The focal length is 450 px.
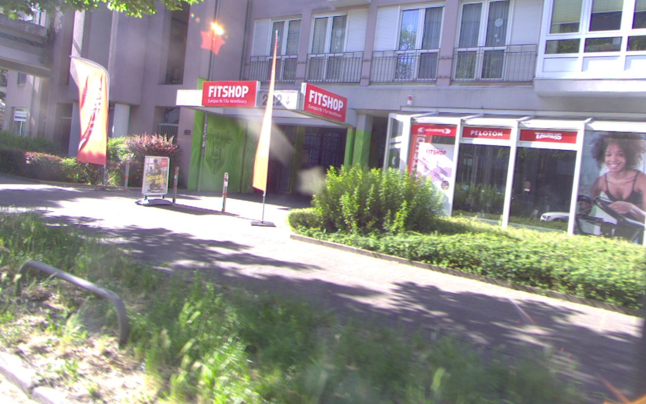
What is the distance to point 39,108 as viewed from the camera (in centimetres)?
2664

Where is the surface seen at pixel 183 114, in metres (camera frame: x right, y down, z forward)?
(-4.81, -2.95, 16.24)

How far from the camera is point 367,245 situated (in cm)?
739

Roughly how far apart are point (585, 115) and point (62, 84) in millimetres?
21410

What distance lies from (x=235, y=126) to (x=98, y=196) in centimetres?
616

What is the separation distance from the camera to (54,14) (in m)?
6.31

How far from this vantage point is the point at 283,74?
53.7ft

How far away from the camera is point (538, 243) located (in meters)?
6.44

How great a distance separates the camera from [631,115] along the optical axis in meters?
9.86

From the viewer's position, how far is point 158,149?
1557 centimetres

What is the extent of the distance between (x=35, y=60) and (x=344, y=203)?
20.3 m

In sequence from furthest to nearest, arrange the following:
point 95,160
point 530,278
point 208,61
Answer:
point 208,61 > point 95,160 > point 530,278

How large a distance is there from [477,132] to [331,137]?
13838 millimetres

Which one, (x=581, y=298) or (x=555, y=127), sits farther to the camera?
(x=555, y=127)

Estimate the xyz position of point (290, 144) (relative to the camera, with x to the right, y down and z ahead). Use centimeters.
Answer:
(-135, -239, 1964)

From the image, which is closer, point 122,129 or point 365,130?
point 365,130

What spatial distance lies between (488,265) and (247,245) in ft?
12.1

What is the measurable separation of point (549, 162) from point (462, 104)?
13.5 ft

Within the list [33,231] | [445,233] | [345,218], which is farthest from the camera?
[345,218]

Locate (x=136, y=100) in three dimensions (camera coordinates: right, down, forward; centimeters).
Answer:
(-690, -368, 1766)

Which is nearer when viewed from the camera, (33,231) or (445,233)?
(33,231)

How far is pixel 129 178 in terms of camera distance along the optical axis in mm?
12831

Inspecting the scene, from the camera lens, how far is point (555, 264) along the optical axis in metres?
5.78
